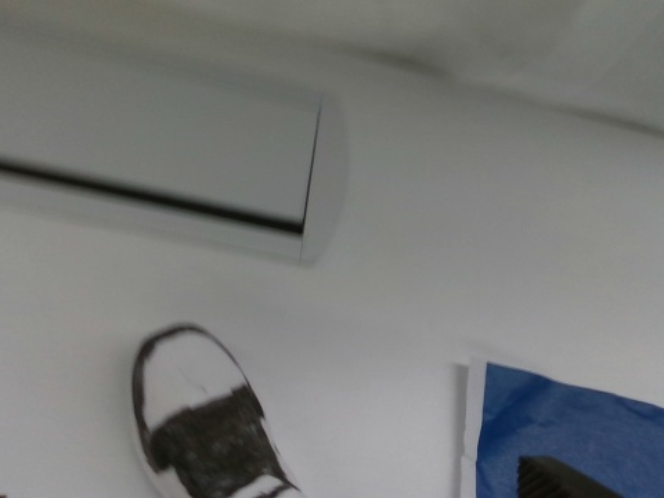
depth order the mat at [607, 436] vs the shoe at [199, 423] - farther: The mat
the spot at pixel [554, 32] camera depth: 38.4 cm
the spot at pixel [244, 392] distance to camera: 30.0 cm
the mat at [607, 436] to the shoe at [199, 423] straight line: 21.7 cm
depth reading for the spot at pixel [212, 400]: 29.1 cm
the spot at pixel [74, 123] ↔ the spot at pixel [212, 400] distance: 17.6 cm
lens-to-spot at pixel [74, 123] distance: 35.1 cm
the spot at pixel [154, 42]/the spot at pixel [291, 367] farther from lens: The spot at pixel [154, 42]
